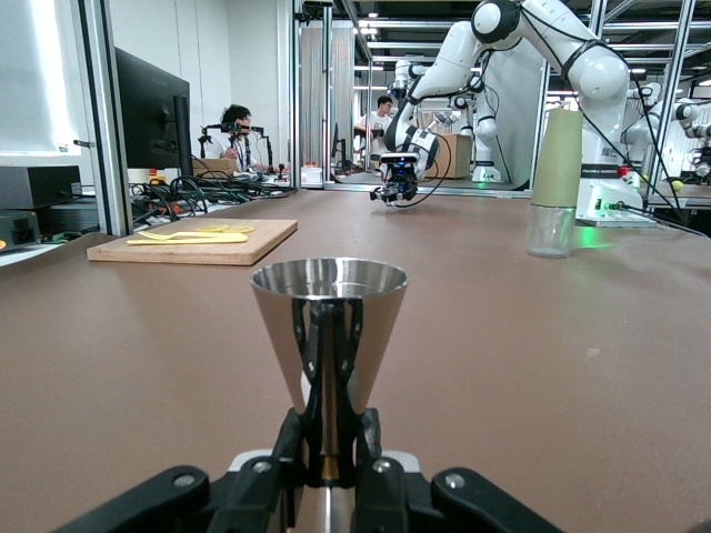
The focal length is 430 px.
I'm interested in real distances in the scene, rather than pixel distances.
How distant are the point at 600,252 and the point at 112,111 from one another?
857 millimetres

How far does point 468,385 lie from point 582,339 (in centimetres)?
14.9

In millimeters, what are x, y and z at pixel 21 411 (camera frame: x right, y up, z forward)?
(-200, -83, 253)

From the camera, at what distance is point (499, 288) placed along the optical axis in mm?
525

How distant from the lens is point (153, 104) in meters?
1.339

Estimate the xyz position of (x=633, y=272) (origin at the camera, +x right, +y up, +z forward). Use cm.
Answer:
(39.6, -0.2, 61.6)

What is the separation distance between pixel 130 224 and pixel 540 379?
71.9 cm

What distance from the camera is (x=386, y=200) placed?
1278 millimetres

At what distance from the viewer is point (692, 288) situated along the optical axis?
545mm

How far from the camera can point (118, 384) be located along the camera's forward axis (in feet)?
0.936

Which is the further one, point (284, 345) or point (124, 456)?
point (124, 456)

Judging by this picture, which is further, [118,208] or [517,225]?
[517,225]

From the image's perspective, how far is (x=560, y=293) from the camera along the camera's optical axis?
0.511 meters

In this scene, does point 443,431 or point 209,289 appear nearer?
point 443,431

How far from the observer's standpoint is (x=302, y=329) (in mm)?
111

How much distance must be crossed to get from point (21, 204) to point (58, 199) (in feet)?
0.280

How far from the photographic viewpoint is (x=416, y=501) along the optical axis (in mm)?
109

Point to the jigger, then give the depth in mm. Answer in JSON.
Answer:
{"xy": [329, 317], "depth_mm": 109}
